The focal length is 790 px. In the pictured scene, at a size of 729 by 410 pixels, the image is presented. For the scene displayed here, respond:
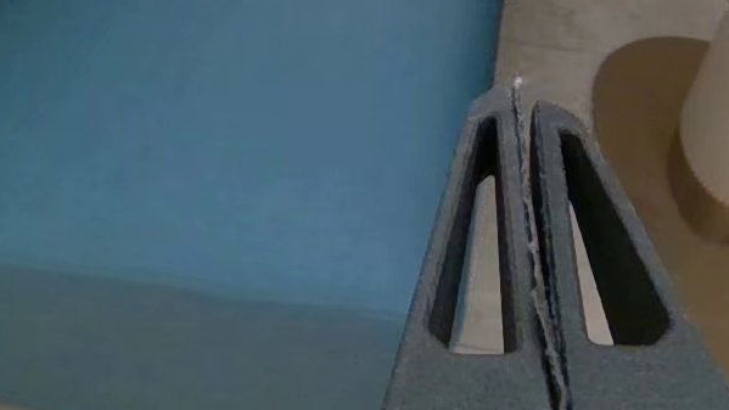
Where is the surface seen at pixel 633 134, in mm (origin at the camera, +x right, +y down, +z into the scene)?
(454, -119, 1315)

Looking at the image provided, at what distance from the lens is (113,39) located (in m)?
0.751

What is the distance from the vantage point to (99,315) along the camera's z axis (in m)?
0.639

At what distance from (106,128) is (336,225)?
0.215 meters

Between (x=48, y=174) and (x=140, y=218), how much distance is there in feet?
0.294

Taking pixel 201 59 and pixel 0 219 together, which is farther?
pixel 201 59

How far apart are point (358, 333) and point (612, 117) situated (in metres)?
0.886

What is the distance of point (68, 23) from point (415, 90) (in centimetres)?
33.1

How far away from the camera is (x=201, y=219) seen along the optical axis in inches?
24.25

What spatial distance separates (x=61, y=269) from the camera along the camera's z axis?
597mm

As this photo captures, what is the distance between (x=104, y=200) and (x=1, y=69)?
0.190 m

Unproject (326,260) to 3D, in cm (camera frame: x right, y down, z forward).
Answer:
(-2.8, 4.0, 59.0)

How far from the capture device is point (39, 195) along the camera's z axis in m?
0.630

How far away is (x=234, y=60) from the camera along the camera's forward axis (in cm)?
73.2

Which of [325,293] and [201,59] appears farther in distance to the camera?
[201,59]

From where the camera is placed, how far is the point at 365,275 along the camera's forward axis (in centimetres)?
59.1

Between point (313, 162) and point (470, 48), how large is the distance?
0.733 feet

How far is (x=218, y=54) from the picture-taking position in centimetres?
73.7

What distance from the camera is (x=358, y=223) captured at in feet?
2.034

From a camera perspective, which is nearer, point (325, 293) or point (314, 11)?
point (325, 293)

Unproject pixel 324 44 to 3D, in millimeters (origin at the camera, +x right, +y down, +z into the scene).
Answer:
(-39, -152, 750)
